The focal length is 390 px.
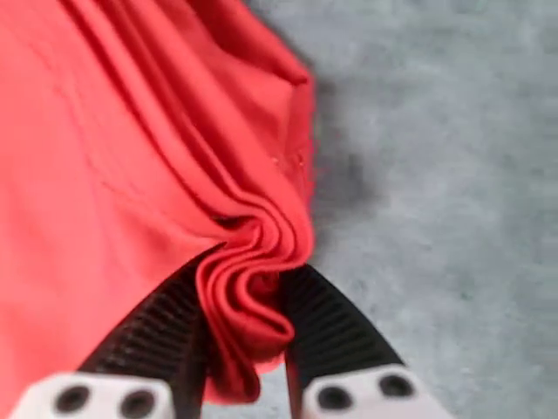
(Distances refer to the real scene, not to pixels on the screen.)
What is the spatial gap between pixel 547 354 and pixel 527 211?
0.220 feet

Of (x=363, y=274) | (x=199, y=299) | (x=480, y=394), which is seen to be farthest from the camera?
(x=480, y=394)

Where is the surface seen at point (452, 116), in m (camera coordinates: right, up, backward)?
(0.049, 0.024, -0.109)

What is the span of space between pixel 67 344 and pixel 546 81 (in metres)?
0.18

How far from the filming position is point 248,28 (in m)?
0.10

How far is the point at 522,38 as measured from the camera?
99 mm

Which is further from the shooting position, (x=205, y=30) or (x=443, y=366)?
(x=443, y=366)

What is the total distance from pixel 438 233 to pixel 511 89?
0.151 ft

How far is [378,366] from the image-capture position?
0.08 meters

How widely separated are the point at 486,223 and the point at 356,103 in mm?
57

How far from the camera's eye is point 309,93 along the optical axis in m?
0.11

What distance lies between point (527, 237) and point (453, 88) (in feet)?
0.18

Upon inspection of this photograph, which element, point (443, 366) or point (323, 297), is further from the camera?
point (443, 366)

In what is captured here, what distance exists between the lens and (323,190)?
122 millimetres

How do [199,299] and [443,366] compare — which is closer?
[199,299]

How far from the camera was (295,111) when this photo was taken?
107mm

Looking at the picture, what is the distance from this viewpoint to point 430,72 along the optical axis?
104 millimetres

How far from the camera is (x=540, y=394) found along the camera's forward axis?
15.9 centimetres

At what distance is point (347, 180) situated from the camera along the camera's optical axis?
120 mm

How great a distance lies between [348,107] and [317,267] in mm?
55

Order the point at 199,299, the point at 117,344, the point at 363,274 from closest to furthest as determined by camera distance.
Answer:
the point at 117,344 → the point at 199,299 → the point at 363,274

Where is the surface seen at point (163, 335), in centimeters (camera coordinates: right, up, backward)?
(-2.6, -3.0, -9.1)

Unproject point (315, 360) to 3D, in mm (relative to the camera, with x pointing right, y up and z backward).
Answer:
(9, -34, -86)
